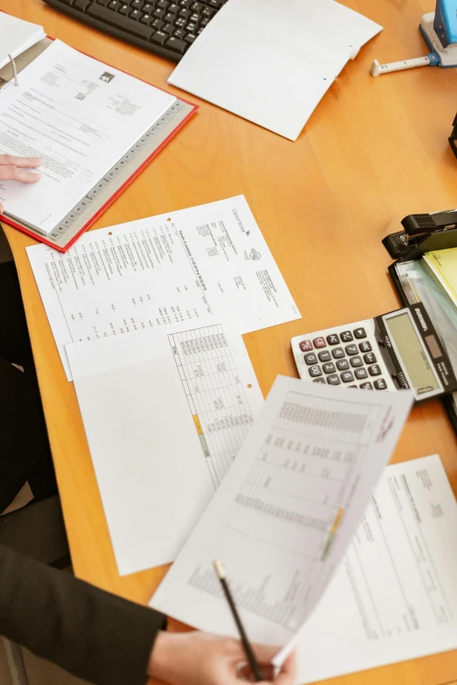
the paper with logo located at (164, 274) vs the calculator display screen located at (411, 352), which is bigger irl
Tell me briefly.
The paper with logo, I'd say.
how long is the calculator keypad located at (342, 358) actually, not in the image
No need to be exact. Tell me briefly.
Estimated 10 centimetres.
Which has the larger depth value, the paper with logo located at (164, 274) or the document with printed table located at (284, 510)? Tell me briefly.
The paper with logo, by depth.
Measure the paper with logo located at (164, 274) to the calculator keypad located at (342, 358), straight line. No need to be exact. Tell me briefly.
It's about 23 centimetres.
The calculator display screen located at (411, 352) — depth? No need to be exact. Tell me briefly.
It's about 99 centimetres away.
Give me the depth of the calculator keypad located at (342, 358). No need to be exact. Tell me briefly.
100 centimetres, roughly.
